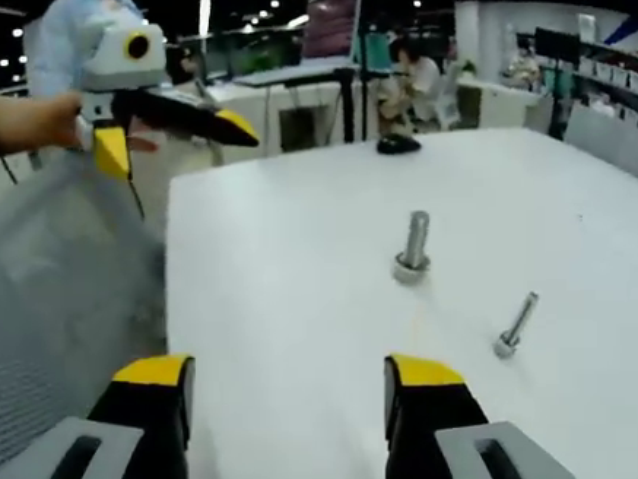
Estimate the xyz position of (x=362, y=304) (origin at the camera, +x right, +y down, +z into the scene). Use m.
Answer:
(0.038, 0.056, 0.261)

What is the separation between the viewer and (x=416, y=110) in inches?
83.67

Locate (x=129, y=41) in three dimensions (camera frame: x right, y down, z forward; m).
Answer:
(-0.156, -0.169, 0.187)

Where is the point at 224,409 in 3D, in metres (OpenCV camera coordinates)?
(-0.059, 0.114, 0.176)

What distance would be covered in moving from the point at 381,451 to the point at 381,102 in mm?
2385

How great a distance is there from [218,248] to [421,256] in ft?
0.71

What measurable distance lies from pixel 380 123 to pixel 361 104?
0.773ft

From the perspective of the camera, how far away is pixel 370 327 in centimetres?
23.9

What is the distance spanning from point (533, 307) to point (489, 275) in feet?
0.36

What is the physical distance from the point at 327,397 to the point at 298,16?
18.531 ft

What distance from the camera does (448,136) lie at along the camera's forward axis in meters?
0.74

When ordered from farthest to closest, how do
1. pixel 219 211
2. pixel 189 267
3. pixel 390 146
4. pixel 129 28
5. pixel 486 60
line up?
pixel 486 60 → pixel 390 146 → pixel 219 211 → pixel 189 267 → pixel 129 28

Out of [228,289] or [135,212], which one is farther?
[135,212]

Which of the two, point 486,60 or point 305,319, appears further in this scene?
point 486,60

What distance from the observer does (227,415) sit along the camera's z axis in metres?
0.17

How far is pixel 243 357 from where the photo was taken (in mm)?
215

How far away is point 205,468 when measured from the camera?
0.455ft

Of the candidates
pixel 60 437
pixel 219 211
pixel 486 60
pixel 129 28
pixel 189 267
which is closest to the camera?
pixel 60 437

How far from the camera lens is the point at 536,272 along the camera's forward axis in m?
0.28

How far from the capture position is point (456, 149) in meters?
0.65

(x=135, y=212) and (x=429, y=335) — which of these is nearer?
(x=429, y=335)

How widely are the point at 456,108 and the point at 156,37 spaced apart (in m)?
2.63

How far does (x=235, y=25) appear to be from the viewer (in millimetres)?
4209
